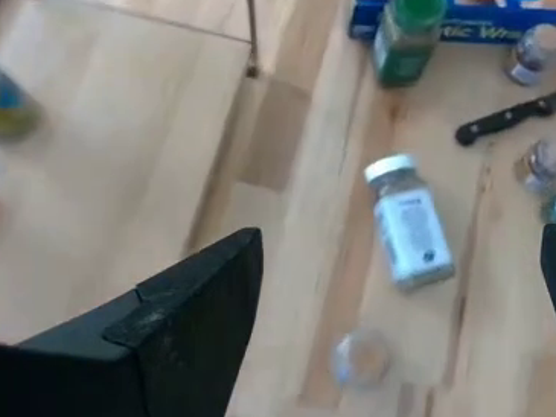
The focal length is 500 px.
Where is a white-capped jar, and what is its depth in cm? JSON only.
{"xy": [405, 221], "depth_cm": 39.4}
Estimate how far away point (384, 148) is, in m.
0.46
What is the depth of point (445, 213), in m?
0.45
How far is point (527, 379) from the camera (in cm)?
40.5
